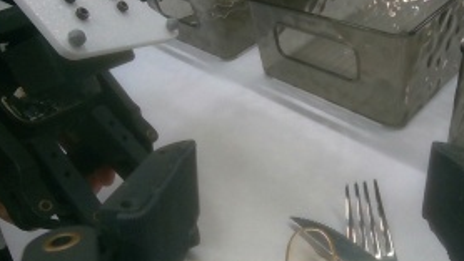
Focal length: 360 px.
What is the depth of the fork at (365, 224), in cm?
20.6
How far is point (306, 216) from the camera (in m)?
0.224
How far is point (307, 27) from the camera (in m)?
0.266
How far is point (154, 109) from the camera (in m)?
0.341
